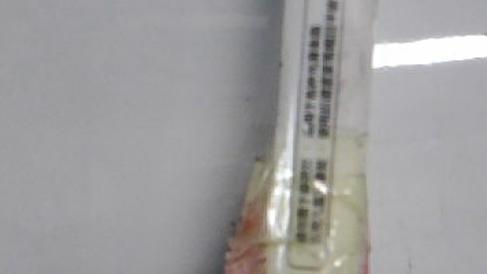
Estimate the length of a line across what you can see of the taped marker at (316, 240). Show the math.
Actual size ≈ 2.1 cm
Edges: (234, 234), (368, 244)
Size in the image = √((368 - 234)² + (244 - 234)²) = 134 px
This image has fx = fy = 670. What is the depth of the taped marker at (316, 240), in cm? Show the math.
Distance from the camera = focal length × actual size / size in the image = 670 × 2.1 / 134 = 10.5 cm
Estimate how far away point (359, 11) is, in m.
0.099
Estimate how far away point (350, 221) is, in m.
0.099
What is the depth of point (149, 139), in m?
0.132
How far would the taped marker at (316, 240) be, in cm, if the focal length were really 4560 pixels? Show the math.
Distance from the camera = focal length × actual size / size in the image = 4560 × 2.1 / 134 = 71.5 cm
